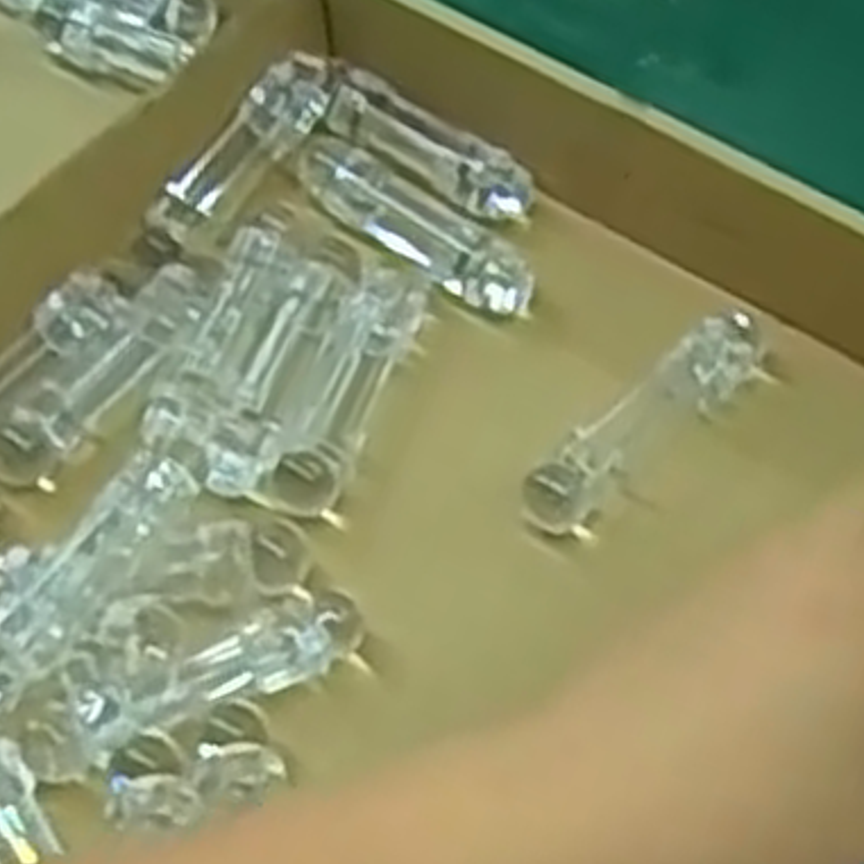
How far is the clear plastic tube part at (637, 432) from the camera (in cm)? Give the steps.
Endpoints: (530, 526), (756, 323)
Actual span ≈ 9.2 cm
Span in pixels = √((756 − 530)² + (526 − 323)²) = 304 px
Focal length ≈ 1720 px
Distance = focal length × actual span / span in pixels = 1720 × 9.2 / 304 = 52.1 cm
